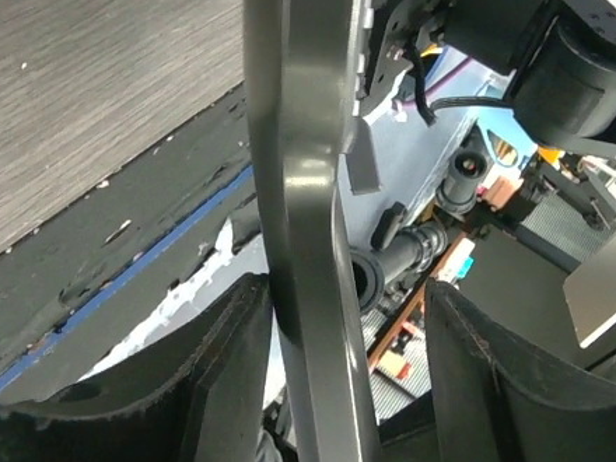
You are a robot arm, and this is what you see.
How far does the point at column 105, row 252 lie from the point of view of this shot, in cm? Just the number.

22.5

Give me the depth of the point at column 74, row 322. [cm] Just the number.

23.3

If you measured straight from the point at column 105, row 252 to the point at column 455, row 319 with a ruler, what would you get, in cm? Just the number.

16.2

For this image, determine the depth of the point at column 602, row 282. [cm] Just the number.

96.0

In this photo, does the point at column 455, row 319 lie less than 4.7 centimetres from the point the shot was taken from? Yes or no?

no

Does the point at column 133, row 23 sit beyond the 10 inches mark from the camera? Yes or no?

no

